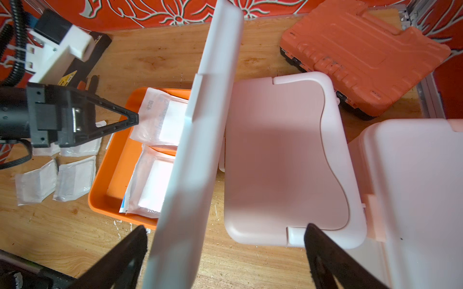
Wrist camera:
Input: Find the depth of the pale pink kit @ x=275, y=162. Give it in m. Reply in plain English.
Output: The pale pink kit @ x=275, y=162 is at a depth of 0.201 meters.
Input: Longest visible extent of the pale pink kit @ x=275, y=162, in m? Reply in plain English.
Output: Measured end to end, the pale pink kit @ x=275, y=162 is approximately 0.209 meters.
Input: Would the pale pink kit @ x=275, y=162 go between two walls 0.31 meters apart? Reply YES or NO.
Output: YES
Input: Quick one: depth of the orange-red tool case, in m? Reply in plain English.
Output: By my estimate, the orange-red tool case is 0.332 meters from the camera.
